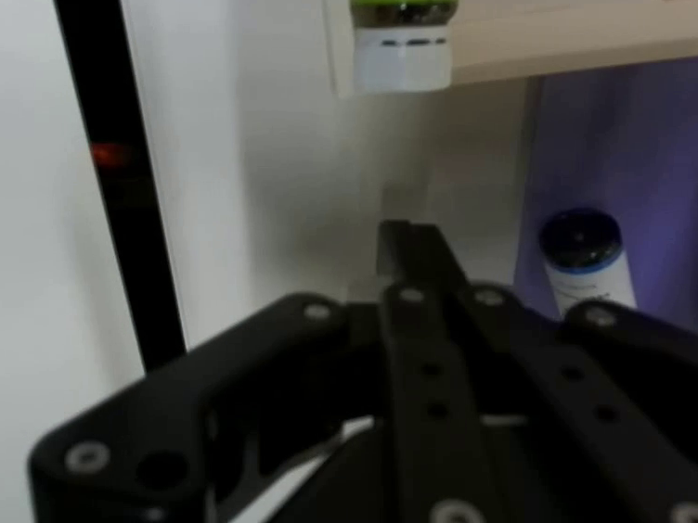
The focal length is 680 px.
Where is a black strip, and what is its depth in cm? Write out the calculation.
Position in the image: (120, 159)
Edges: (82, 113), (138, 100)
Apparent size = sqrt((138 - 82)^2 + (113 - 100)^2) = 57 px
Physical size: about 1.8 cm
Depth = focal length * physical size / apparent size = 680 * 1.8 / 57 = 21.5 cm
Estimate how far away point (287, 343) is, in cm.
11.0
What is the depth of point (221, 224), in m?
0.23
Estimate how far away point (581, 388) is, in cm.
9.4
